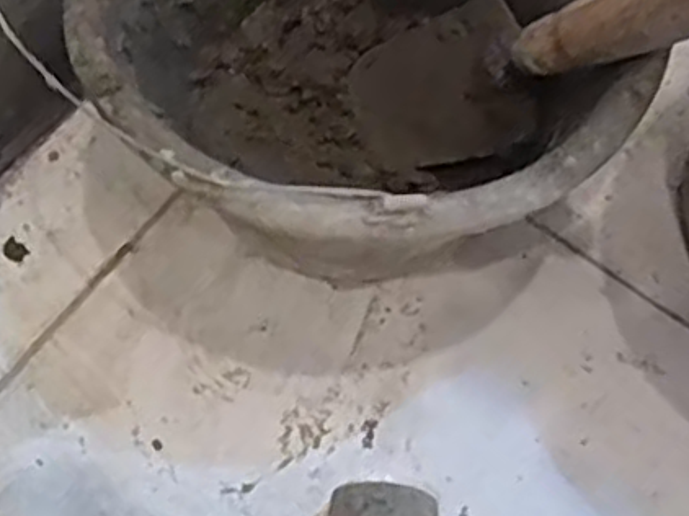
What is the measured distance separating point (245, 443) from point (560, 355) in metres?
0.199

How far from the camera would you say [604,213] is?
63.6 centimetres

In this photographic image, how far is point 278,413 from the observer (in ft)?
1.903

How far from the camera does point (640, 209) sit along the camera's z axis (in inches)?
25.21

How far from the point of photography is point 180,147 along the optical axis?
43.3 centimetres

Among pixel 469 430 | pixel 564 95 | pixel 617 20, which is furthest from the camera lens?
pixel 469 430

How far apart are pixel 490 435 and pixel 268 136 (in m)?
0.232

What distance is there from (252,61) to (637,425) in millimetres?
329

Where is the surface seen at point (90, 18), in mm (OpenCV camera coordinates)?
(-121, -114, 450)

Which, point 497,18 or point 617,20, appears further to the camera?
point 497,18

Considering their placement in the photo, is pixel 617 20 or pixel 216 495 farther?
pixel 216 495

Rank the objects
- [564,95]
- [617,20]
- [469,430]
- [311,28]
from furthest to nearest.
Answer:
1. [311,28]
2. [469,430]
3. [564,95]
4. [617,20]

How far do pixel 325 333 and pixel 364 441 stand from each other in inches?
2.70

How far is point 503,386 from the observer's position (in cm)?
59.2

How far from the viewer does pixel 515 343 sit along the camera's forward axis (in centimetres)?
60.5

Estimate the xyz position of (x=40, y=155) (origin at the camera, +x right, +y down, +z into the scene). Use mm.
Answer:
(-202, -68, 629)

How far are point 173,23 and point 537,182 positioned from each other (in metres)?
0.247

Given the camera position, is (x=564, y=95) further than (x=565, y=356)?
No

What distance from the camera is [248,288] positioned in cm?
60.6

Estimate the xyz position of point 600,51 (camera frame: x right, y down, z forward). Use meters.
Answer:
(0.117, -0.095, 0.448)

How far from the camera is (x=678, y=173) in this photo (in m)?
0.639

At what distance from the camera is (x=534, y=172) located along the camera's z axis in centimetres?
43.1

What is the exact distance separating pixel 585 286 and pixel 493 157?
0.355ft
